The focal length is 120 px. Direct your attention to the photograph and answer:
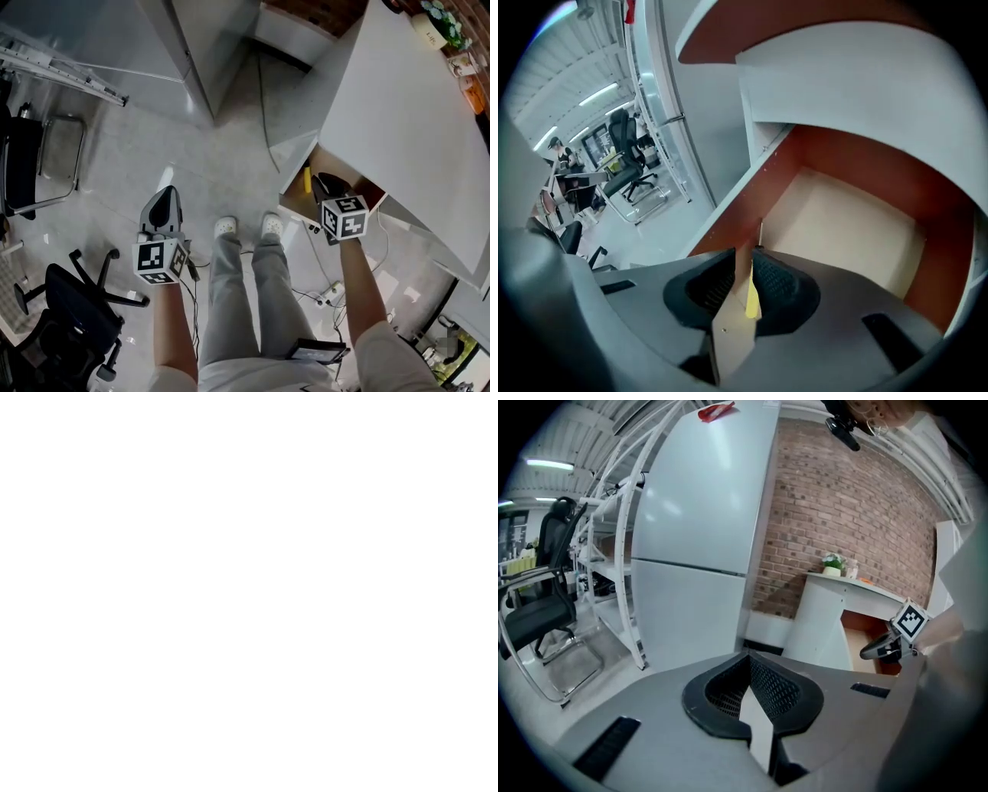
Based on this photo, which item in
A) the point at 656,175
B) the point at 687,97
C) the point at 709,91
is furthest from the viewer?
the point at 656,175

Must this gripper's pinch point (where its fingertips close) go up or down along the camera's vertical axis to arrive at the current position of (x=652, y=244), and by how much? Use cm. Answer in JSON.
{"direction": "down", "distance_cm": 36.7}

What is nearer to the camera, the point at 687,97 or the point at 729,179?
the point at 687,97

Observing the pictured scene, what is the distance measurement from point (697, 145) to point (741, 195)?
339mm

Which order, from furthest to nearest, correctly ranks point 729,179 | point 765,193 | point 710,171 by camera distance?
point 729,179
point 710,171
point 765,193

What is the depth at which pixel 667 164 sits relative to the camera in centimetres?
81.2

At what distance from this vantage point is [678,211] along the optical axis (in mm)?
1003

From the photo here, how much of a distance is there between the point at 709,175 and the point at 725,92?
0.342m

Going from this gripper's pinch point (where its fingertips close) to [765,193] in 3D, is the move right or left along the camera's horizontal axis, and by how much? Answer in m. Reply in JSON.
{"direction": "right", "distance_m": 0.042}

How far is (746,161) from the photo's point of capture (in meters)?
0.596

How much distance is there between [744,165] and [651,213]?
1.139m

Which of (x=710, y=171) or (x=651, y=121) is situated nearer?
(x=710, y=171)

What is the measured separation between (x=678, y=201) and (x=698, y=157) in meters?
0.882

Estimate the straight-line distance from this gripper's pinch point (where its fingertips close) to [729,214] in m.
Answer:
0.045

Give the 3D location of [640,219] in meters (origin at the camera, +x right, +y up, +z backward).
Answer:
(-1.065, -0.276, -0.972)

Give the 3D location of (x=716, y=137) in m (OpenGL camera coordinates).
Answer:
(-0.101, 0.219, -0.425)

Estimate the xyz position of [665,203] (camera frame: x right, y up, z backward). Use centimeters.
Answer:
(-84.6, -10.3, -113.7)

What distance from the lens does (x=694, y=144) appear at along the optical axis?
1.231 feet

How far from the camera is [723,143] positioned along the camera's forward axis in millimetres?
456

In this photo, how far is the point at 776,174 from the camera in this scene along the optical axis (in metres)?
0.171

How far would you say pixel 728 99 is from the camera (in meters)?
0.379

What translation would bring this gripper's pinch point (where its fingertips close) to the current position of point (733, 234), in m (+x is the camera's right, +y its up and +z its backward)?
(-0.006, -0.006, -0.058)

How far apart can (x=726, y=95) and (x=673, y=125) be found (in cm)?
23.7

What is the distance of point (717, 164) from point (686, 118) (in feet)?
0.717

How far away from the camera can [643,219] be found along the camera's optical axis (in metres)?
1.001

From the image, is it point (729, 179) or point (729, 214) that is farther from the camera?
point (729, 179)

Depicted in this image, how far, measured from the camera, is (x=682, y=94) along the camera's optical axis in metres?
0.269
